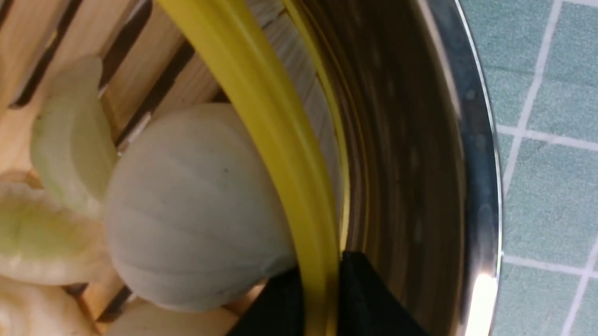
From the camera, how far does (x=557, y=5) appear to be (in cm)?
15.1

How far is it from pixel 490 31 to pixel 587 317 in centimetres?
11.2

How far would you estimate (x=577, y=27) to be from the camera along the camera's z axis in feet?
0.497

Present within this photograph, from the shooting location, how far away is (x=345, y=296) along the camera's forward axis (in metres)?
0.097

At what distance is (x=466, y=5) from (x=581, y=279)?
4.25 inches

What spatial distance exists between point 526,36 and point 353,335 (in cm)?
12.1

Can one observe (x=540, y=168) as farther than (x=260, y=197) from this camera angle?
Yes

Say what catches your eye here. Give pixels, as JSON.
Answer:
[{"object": "steamer", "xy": [258, 98]}]

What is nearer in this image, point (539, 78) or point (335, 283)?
point (335, 283)

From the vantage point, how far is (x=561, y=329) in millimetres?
176

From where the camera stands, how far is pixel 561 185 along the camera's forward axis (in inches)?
6.45

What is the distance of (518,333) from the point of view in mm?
179

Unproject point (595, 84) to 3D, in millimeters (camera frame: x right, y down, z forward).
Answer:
(99, -28, 155)

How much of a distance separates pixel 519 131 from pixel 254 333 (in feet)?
0.411

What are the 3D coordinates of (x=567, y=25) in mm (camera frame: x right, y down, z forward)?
(88, -47, 152)

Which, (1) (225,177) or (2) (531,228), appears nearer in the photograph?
(1) (225,177)

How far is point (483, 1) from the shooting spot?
155 mm

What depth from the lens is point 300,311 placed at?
0.291 feet
